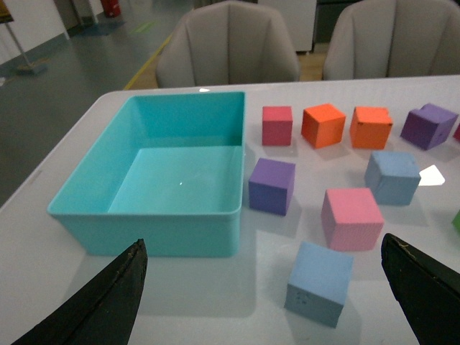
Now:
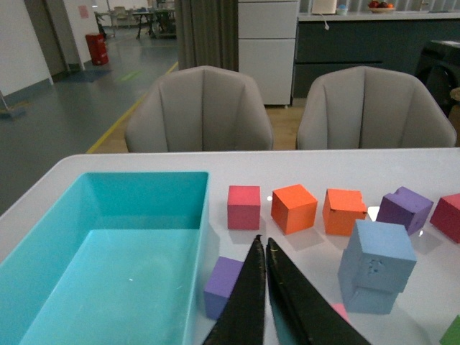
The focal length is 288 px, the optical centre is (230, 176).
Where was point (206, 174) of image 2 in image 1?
[242, 93]
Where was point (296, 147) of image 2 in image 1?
[322, 79]
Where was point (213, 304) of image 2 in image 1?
[257, 193]
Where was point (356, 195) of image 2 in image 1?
[382, 111]
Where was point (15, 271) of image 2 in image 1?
[92, 168]
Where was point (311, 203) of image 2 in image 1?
[340, 118]
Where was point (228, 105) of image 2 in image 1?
[255, 40]
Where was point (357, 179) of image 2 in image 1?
[383, 103]
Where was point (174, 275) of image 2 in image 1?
[218, 180]
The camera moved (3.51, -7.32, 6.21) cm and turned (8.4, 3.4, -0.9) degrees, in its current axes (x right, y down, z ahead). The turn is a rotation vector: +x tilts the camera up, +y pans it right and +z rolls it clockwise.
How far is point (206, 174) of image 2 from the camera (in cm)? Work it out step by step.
Match in image 1: (242, 93)
Lens distortion: small
Corrected for the turn = (242, 93) rotated by (-8.4, -3.4, 0.9) degrees = (226, 137)
Parallax in y = 137 - 174 = -37 px
Pixels from centre = 137 - 176 = -39 px
Depth = (focal length × move down - pixels from centre × move ahead) / parallax = (288 × (-7.32) - (-39) × 6.21) / (-37) = (-2108.16 - (-242.19)) / (-37) = -1865.97 / (-37) = 50.4 cm
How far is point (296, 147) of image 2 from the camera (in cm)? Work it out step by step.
Match in image 1: (322, 79)
Lens distortion: small
Corrected for the turn = (322, 79) rotated by (-8.4, -3.4, 0.9) degrees = (302, 127)
Parallax in y = 127 - 147 = -20 px
Pixels from centre = 127 - 176 = -49 px
Depth = (focal length × move down - pixels from centre × move ahead) / parallax = (288 × (-7.32) - (-49) × 6.21) / (-20) = (-2108.16 - (-304.29)) / (-20) = -1803.87 / (-20) = 90.2 cm
